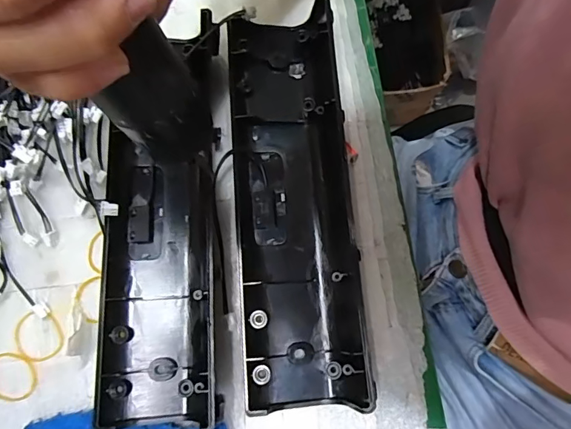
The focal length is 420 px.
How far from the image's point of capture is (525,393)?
36.3cm

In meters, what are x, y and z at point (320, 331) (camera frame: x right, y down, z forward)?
(0.021, 0.069, 0.252)

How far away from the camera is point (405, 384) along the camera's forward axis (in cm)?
24.8

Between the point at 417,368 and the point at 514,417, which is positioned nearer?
the point at 417,368

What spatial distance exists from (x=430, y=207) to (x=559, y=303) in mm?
178

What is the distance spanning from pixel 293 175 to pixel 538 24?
160mm

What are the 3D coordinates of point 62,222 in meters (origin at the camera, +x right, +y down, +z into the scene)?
(-0.144, 0.005, 0.277)

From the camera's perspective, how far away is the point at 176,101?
156mm

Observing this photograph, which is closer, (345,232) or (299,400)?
(299,400)

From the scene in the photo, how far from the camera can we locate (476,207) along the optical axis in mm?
362

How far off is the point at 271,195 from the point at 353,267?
0.068m

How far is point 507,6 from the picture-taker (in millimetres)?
262

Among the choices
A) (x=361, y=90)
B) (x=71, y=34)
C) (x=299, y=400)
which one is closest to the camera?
(x=71, y=34)

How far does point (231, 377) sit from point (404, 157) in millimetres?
348

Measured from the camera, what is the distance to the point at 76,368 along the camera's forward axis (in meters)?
0.256

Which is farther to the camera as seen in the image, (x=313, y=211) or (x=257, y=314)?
(x=313, y=211)

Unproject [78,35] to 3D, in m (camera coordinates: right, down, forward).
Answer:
(-0.051, -0.044, 0.105)

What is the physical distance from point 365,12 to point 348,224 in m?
0.163

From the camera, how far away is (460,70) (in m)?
1.099

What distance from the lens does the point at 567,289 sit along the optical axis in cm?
24.4

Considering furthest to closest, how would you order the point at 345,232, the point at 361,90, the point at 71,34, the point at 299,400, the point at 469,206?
the point at 469,206 > the point at 361,90 > the point at 345,232 > the point at 299,400 > the point at 71,34

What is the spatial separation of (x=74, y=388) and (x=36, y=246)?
91 mm

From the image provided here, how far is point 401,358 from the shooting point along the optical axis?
0.821 ft
